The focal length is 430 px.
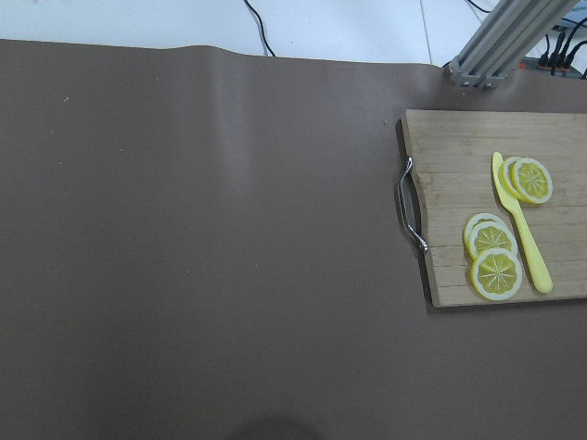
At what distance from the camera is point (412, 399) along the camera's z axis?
1.448 ft

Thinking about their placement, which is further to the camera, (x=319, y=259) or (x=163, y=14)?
(x=163, y=14)

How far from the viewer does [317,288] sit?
1.514 feet

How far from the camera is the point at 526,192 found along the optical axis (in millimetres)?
506

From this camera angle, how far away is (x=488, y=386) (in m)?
0.458

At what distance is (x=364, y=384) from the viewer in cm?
43.9

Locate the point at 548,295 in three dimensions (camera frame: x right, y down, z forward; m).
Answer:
(0.287, 0.086, 0.484)

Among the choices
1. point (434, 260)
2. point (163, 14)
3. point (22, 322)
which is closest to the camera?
point (22, 322)

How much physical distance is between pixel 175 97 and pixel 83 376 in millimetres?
313

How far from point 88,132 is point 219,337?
266mm

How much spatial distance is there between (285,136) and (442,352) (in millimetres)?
299

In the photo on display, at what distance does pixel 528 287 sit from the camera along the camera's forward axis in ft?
1.581

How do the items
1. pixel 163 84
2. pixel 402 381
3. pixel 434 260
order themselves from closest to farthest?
pixel 402 381 → pixel 434 260 → pixel 163 84

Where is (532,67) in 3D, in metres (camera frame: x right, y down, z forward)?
(0.388, -0.248, 0.699)

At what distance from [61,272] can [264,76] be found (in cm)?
31.9

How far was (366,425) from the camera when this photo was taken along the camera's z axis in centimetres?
42.7

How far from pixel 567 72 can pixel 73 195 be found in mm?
746

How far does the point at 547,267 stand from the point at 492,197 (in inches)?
3.91

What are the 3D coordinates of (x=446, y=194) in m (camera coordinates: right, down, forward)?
(0.178, -0.030, 0.503)

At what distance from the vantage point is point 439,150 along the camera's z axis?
52.0 cm

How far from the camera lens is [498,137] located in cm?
54.0

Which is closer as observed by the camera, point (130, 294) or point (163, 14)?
point (130, 294)

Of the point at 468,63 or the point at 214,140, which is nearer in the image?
the point at 214,140
